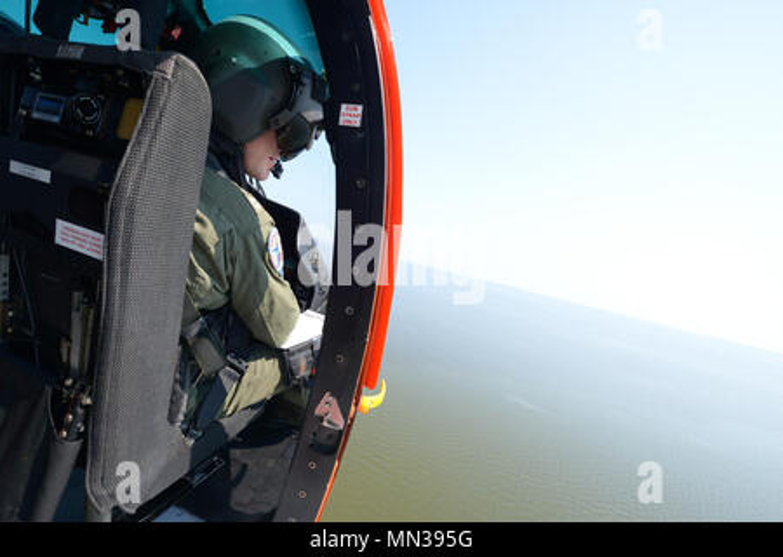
0.53 m: is the flight helmet at (260, 84) wider than that?
no

Please estimate the real-world length of the shoulder patch, taking its longest visible dimension.
around 0.103 m

